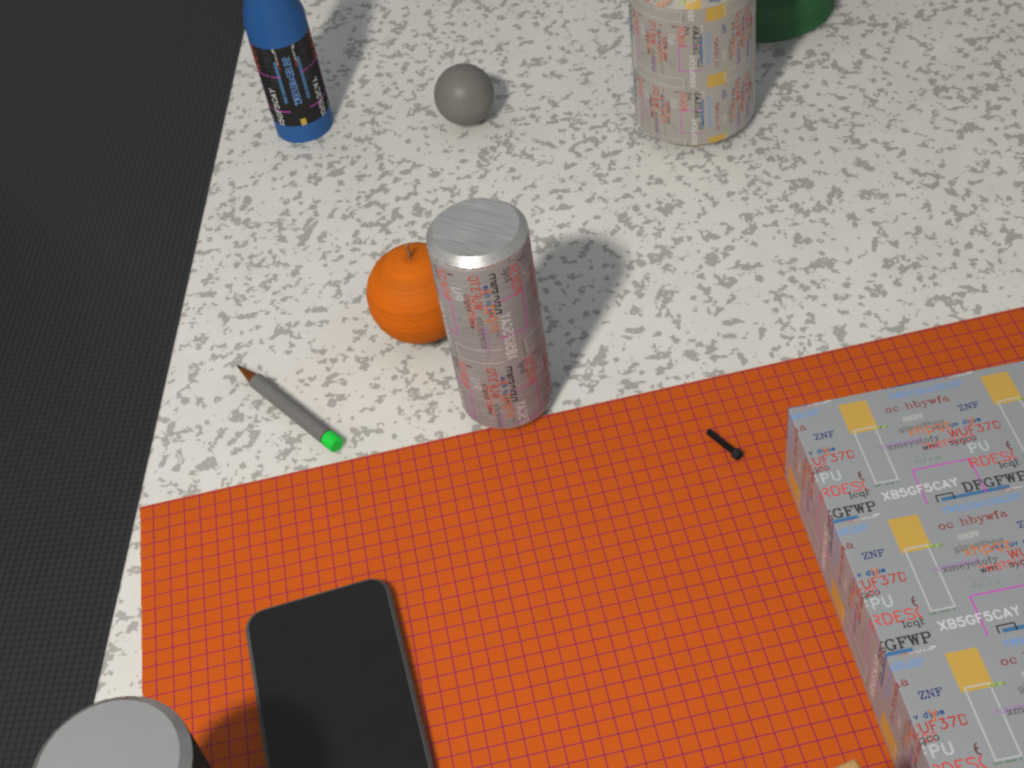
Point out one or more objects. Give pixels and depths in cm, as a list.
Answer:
- pen [293,410]: 81.4 cm
- can [491,311]: 72.0 cm

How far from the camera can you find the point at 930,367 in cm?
78.7

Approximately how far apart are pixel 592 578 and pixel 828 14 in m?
0.510

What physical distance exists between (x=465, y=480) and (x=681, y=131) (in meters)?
0.305

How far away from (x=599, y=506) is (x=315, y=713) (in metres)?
0.186

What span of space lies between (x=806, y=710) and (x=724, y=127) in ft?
1.394

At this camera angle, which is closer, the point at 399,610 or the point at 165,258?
the point at 399,610

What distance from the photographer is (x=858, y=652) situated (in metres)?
0.658

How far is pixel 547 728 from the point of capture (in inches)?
26.24

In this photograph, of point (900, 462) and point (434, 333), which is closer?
point (900, 462)

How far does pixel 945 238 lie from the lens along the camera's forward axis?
2.813ft

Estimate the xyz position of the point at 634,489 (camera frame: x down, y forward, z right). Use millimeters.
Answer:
(57, 755, 66)

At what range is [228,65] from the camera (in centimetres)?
245.8

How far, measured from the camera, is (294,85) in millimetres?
964

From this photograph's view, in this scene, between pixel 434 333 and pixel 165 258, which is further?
pixel 165 258

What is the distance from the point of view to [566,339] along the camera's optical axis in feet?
2.753

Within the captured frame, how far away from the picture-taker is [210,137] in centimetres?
232.3

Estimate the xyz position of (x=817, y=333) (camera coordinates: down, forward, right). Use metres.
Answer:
(-0.030, 0.818, 0.180)
